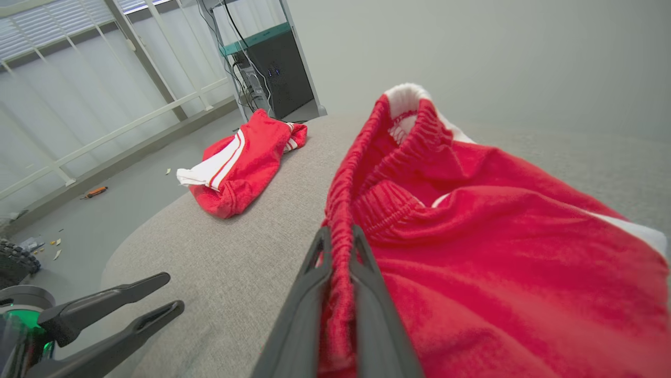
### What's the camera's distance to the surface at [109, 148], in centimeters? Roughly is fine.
174 centimeters.

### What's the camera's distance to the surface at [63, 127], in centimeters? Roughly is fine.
154 centimeters.

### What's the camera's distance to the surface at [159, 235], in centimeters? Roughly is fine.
34 centimeters.

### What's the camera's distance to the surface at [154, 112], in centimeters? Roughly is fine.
185 centimeters.

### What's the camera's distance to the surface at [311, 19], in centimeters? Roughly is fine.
75 centimeters.

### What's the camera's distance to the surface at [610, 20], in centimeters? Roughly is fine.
36 centimeters.

